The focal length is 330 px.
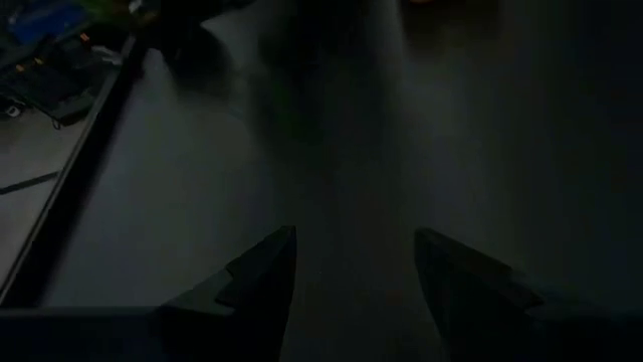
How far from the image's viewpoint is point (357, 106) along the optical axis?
29.1 cm

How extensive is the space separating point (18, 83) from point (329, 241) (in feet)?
9.673

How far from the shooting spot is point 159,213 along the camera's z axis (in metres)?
0.317

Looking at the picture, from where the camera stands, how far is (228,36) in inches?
17.71

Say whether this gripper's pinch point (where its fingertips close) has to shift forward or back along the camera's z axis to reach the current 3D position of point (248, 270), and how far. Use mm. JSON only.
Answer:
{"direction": "back", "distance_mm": 37}

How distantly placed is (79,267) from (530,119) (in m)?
0.418

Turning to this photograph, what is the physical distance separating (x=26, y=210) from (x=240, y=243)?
2.533 metres

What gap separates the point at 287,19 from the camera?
16.31 inches

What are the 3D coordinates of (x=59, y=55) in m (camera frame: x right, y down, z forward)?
(-1.717, -0.832, 2.094)

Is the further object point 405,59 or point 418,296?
point 405,59

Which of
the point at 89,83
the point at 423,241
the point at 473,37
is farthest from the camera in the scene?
the point at 89,83

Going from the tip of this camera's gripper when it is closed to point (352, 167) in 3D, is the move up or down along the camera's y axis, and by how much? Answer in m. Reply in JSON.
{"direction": "up", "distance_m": 0.032}

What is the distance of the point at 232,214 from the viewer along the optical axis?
11.07 inches

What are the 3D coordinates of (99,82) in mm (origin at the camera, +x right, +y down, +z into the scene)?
(-1561, -703, 2248)

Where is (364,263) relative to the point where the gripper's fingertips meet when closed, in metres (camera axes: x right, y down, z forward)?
(0.017, 0.034, 0.106)

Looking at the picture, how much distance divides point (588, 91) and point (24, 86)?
3.062 meters

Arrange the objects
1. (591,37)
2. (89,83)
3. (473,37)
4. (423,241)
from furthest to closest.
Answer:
(89,83), (473,37), (591,37), (423,241)

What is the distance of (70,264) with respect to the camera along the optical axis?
1.073 feet

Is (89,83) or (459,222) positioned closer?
(459,222)

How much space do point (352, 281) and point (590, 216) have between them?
0.142 m

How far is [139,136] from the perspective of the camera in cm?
40.4

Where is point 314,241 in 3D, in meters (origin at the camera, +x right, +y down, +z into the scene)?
(-0.006, 0.042, 0.238)

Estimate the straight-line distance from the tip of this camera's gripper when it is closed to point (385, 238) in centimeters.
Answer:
11.5

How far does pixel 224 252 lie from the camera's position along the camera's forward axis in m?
0.263

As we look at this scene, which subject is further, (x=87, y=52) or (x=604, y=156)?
(x=87, y=52)

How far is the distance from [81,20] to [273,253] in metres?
2.568

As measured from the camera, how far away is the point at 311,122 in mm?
302
